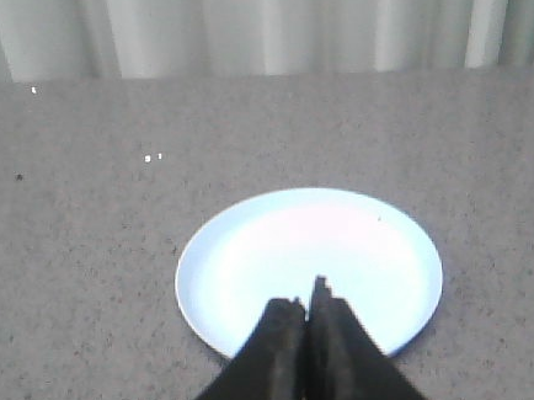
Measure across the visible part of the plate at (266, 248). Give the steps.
Real size ≈ 18.5 cm
Edge pixels: (176, 273), (440, 269)
Size in the image = √((440 - 176)² + (273 - 269)²) = 264 px
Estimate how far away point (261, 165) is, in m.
0.564
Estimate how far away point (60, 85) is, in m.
0.718
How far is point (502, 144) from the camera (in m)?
0.575
